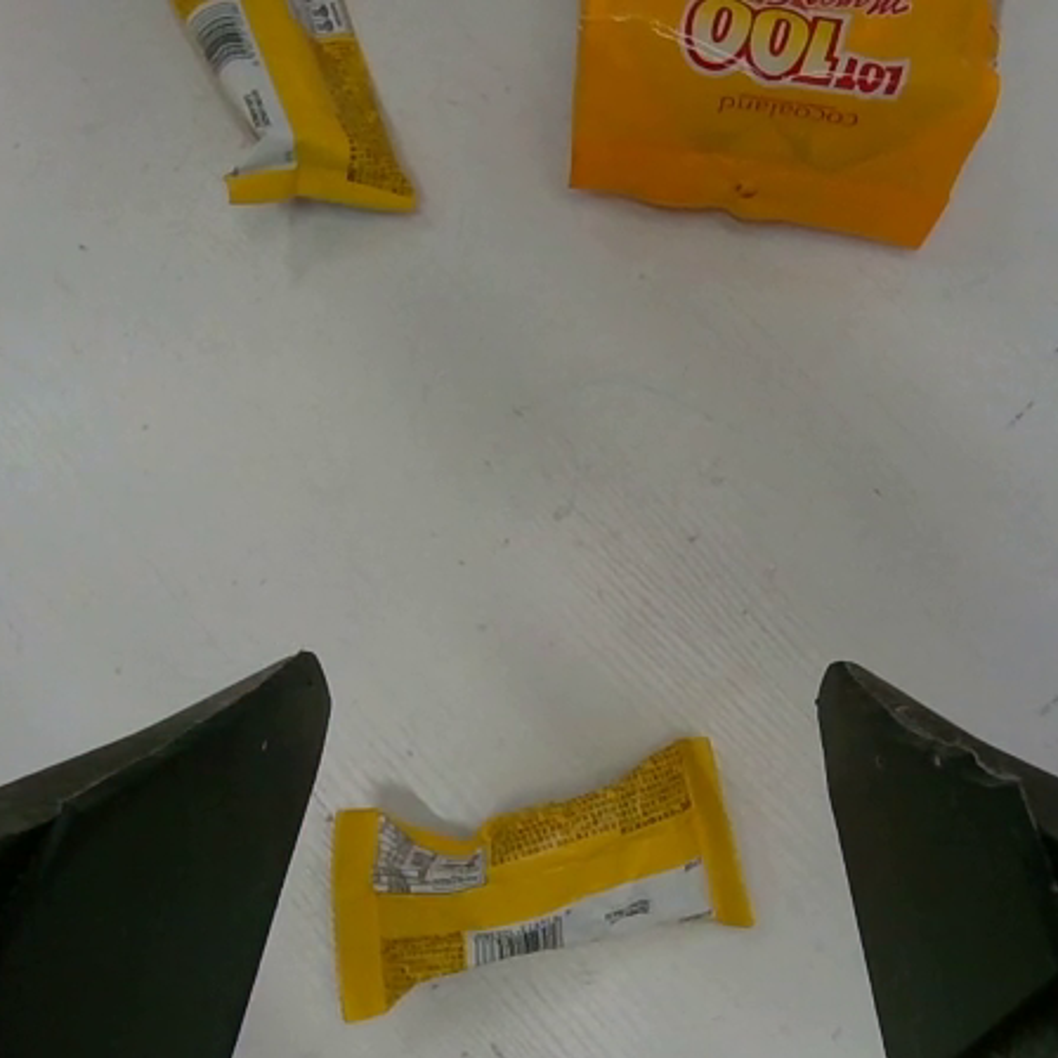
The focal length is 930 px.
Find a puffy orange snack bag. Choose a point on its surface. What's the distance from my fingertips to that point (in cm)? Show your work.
Where the fingertips would meet: at (570, 684), depth: about 14.9 cm
Puffy orange snack bag: at (837, 116), depth: about 28.4 cm
Ahead = object depth - fingertip depth = 28.4 - 14.9 = 13.5 cm
Right of the fingertips: about 7.6 cm
Down from the fingertips: about -16.0 cm
Total distance = sqrt(ahead^2 + right^2 + down^2) = sqrt(13.5^2 + 7.6^2 + (-16.0)^2) = 22.3 cm
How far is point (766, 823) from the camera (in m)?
0.321
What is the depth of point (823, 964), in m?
0.317
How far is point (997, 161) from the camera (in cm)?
34.6
